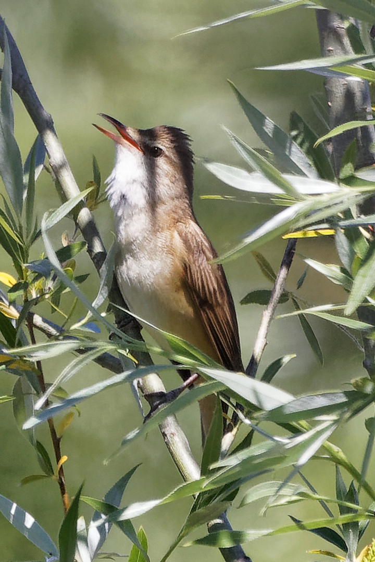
How far does the bare branch at [271, 308] sit from the spot at [0, 233]?
A. 16.8 centimetres
B. 7.7 centimetres
C. 36.5 centimetres
=> A. 16.8 centimetres
Estimate the depth separation of the bare branch at [271, 308] relative to the spot at [275, 140].
A. 48.0 centimetres
B. 22.7 centimetres
C. 101.5 centimetres
D. 10.7 centimetres
=> D. 10.7 centimetres
what is distance of the narrow leaf at [90, 393] to the camera
A. 48.0 centimetres
B. 182.4 centimetres
C. 93.6 centimetres
D. 24.6 centimetres
=> A. 48.0 centimetres
Which sits closer to the camera, the spot at [344, 104] or the spot at [163, 301], in this frame?
A. the spot at [163, 301]
B. the spot at [344, 104]
=> B. the spot at [344, 104]
Compute the depth of the thin green leaf at [256, 534] in camera coordinates.
A. 50.6 centimetres
B. 25.4 centimetres
=> A. 50.6 centimetres
Is the spot at [0, 233] out past 100 centimetres from the camera?
A. No
B. Yes
=> A. No
